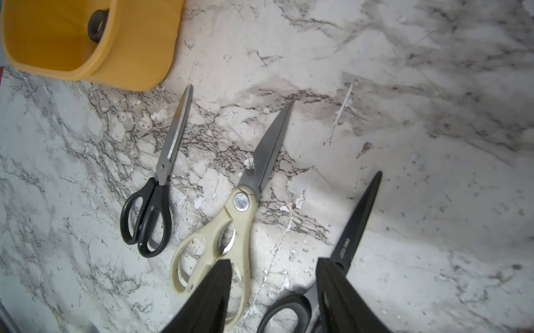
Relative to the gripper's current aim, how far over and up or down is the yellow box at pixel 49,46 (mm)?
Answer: I'd say 206 millimeters to the left and 103 millimeters up.
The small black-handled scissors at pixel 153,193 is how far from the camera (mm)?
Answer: Estimated at 188 millimeters.
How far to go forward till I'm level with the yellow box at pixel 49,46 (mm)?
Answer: 139 millimeters more.
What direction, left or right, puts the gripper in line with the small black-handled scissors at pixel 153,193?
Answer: That's left.
